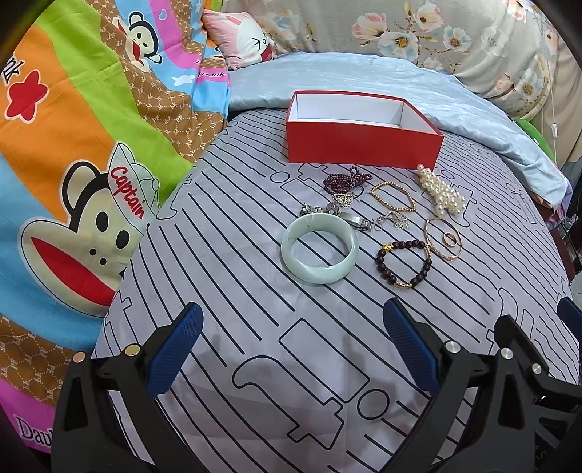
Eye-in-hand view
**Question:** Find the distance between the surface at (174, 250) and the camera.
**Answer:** Approximately 22.5 centimeters

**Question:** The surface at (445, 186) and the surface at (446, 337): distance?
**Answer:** Approximately 19.2 centimeters

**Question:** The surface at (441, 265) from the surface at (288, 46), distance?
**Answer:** Approximately 126.2 centimeters

